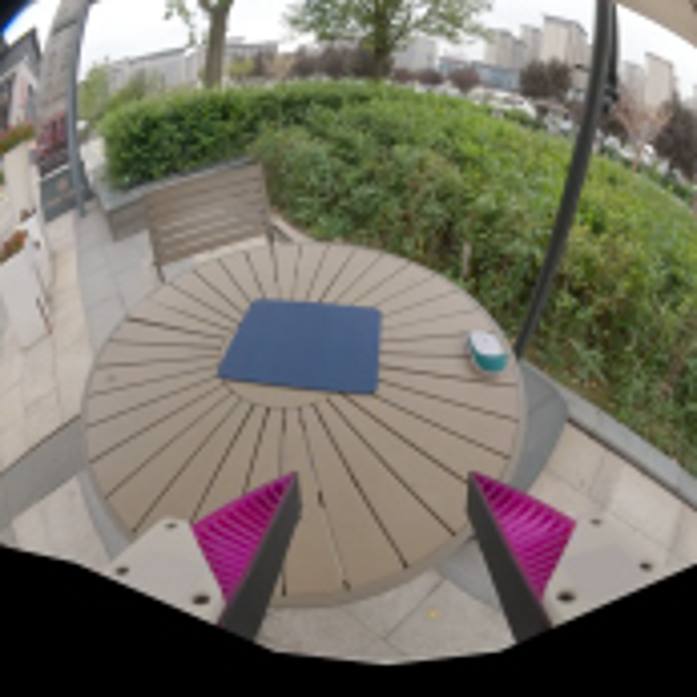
Query: At which pixel can you see a round slatted wooden desk, and how far away, in mm? Don't guess: give skip if it isn't shown.
Result: (179, 400), 497mm
Query: Taking depth into account, what's the distance between the blue mouse mat seen at (304, 344) and the spot at (259, 364)? Reply in plain English. Don't guess: give skip if it isn't shown.
Result: distance from the blue mouse mat seen at (304, 344) to the spot at (259, 364) is roughly 84mm
Query: Estimate the distance from the camera to the spot at (638, 509). Reply in plain English.
Result: Measured from the camera, the spot at (638, 509) is 987mm away.
